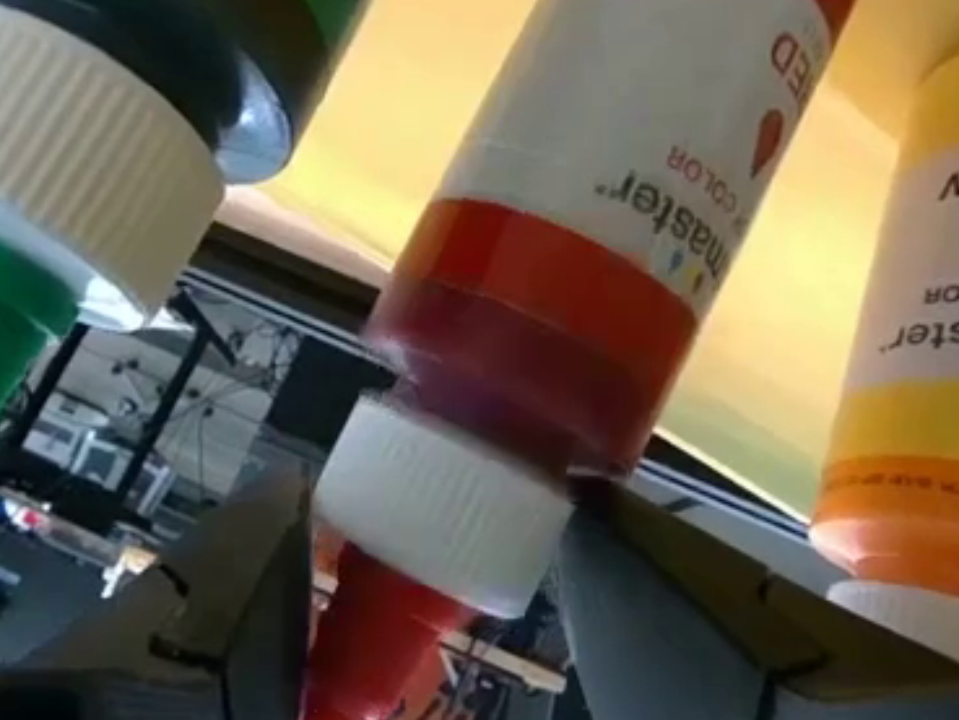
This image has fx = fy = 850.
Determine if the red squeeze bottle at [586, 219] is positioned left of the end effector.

No.

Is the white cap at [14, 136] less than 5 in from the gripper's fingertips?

Yes.

